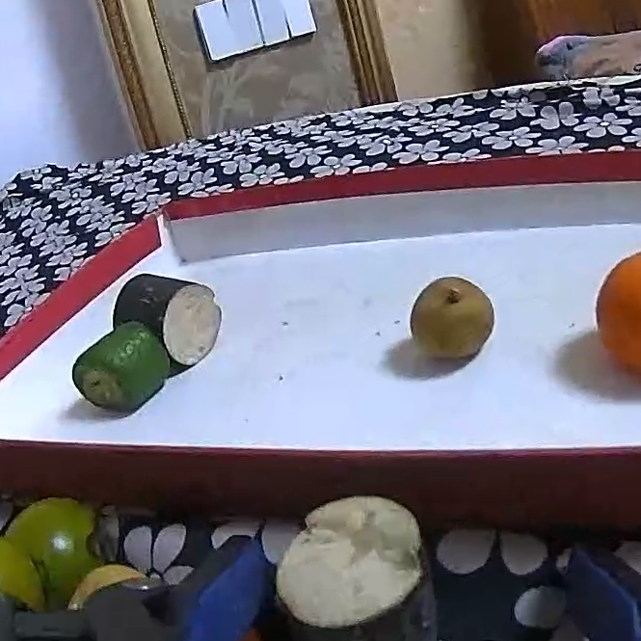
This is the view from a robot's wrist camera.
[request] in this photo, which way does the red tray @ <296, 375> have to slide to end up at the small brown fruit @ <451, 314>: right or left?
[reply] Right.
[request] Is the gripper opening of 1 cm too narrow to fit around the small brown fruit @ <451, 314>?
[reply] Yes.
